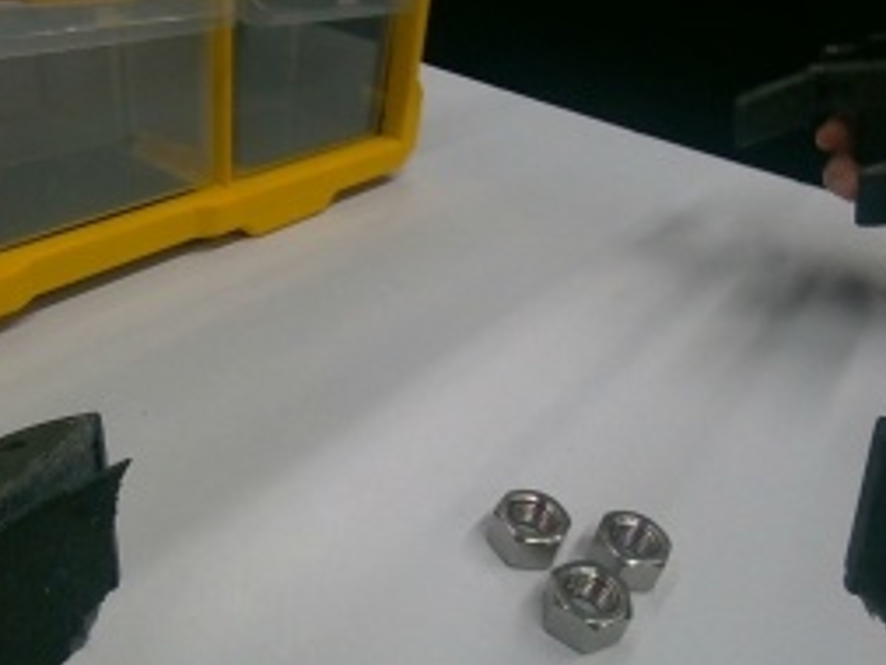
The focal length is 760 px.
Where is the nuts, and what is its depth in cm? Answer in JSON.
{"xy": [590, 614], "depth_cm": 19.6}
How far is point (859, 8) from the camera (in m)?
0.949
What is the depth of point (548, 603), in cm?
20.3
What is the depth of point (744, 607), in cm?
22.3
